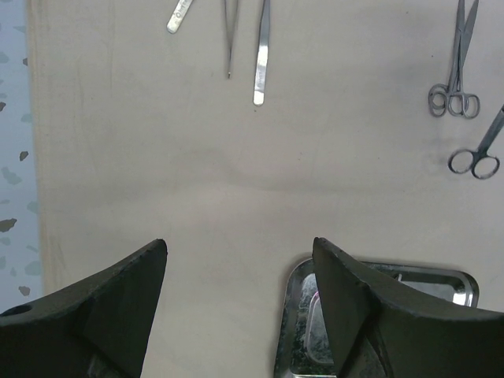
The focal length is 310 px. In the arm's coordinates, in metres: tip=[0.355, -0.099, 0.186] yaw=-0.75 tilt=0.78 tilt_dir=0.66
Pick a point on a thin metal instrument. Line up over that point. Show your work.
Thin metal instrument: at (260, 84)
Spot straight below the gripper: (221, 203)
Offset right in the image ≈ 0.040 m
Offset up in the image ≈ 0.122 m
Image right, in the arm's axes = (cos(yaw), sin(yaw)) = (cos(-0.75), sin(-0.75)) = (0.732, -0.682)
Image up, in the arm's axes = (-sin(yaw), cos(yaw)) = (0.682, 0.732)
Move = offset right * image right + offset up * image up = 0.040 * (0.732, -0.682) + 0.122 * (0.682, 0.732) = (0.112, 0.062) m
Goal = tip + move = (0.355, -0.099) + (0.112, 0.062) = (0.467, -0.037) m
Distance to move = sqrt(0.112^2 + 0.062^2) = 0.128 m
Lined up before the move (within 0.02 m)? 0.128 >= 0.02, so no
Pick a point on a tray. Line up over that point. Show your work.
Tray: at (303, 353)
Spot straight below the gripper: (221, 203)
Offset right in the image ≈ 0.091 m
Offset up in the image ≈ -0.172 m
Image right, in the arm's axes = (cos(yaw), sin(yaw)) = (cos(-0.75), sin(-0.75)) = (0.732, -0.682)
Image up, in the arm's axes = (-sin(yaw), cos(yaw)) = (0.682, 0.732)
Move = offset right * image right + offset up * image up = 0.091 * (0.732, -0.682) + (-0.172) * (0.682, 0.732) = (-0.051, -0.188) m
Goal = tip + move = (0.355, -0.099) + (-0.051, -0.188) = (0.304, -0.287) m
Distance to move = sqrt((-0.051)^2 + (-0.188)^2) = 0.195 m
Lined up before the move (within 0.02 m)? 0.195 >= 0.02, so no
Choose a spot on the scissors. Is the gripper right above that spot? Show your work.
Scissors: at (480, 155)
Spot straight below the gripper: (221, 203)
Offset right in the image ≈ 0.311 m
Offset up in the image ≈ 0.053 m
Image right, in the arm's axes = (cos(yaw), sin(yaw)) = (cos(-0.75), sin(-0.75)) = (0.732, -0.682)
Image up, in the arm's axes = (-sin(yaw), cos(yaw)) = (0.682, 0.732)
Move = offset right * image right + offset up * image up = 0.311 * (0.732, -0.682) + 0.053 * (0.682, 0.732) = (0.264, -0.173) m
Goal = tip + move = (0.355, -0.099) + (0.264, -0.173) = (0.619, -0.272) m
Distance to move = sqrt(0.264^2 + (-0.173)^2) = 0.316 m
Lined up (within 0.02 m)? 0.316 >= 0.02, so no
